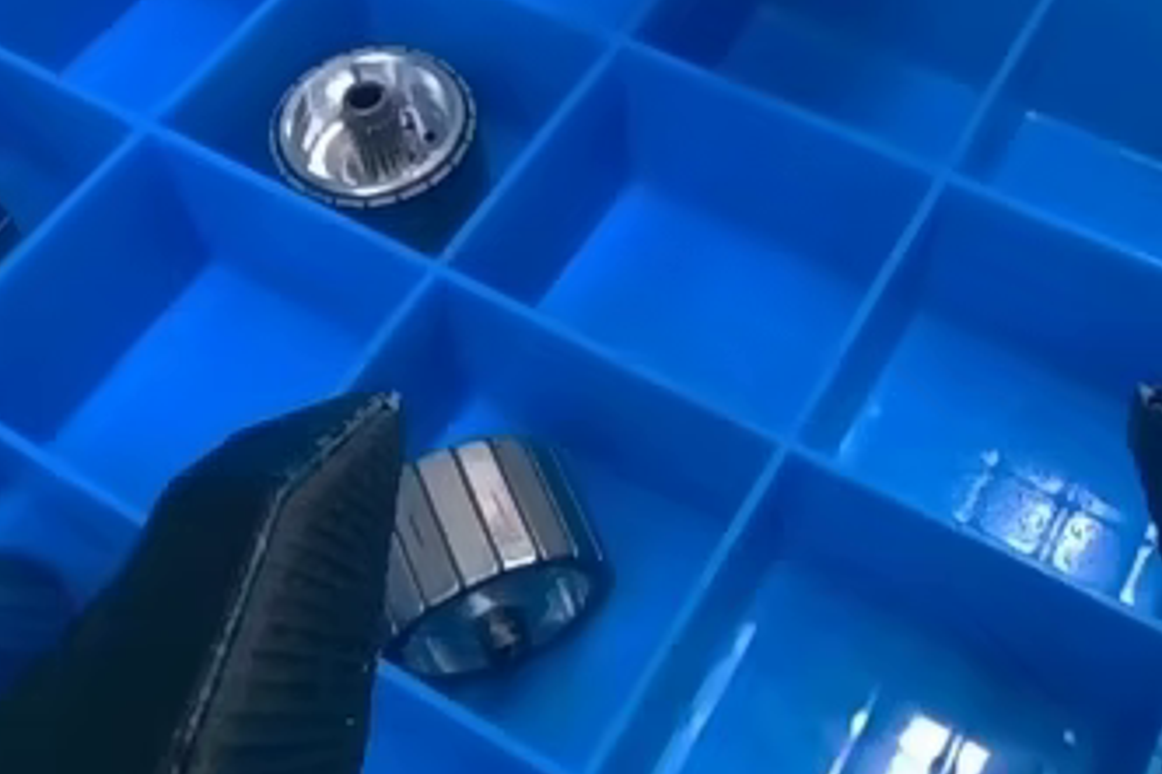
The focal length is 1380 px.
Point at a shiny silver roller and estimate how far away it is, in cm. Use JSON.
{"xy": [495, 551], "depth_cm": 18.3}
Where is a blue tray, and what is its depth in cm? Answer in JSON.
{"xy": [978, 131], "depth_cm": 21.4}
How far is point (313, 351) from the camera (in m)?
0.23
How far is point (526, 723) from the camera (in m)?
0.20
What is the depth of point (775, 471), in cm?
18.4
